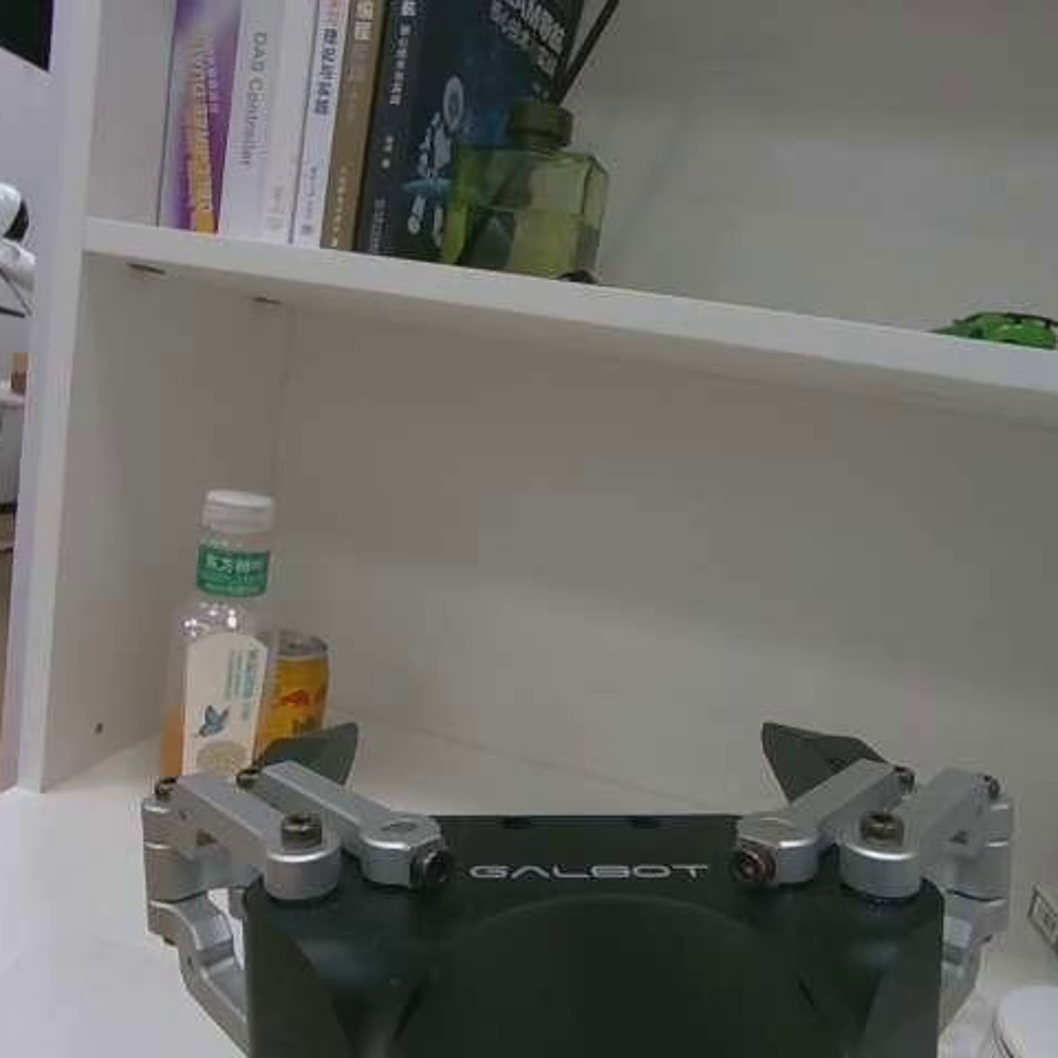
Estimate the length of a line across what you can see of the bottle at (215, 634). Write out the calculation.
Actual size ≈ 5.3 cm
Opposite edges: (174, 630), (269, 640)
Size in the image = √((269 − 174)² + (640 − 630)²) = 96 px
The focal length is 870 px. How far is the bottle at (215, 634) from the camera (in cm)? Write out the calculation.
Distance from the camera = focal length × actual size ÷ size in the image = 870 × 5.3 ÷ 96 = 48.0 cm
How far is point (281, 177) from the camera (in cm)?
49.9
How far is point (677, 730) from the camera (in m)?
0.670
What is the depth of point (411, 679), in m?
0.721
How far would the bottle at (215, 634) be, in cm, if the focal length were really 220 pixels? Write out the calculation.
Distance from the camera = focal length × actual size ÷ size in the image = 220 × 5.3 ÷ 96 = 12.1 cm
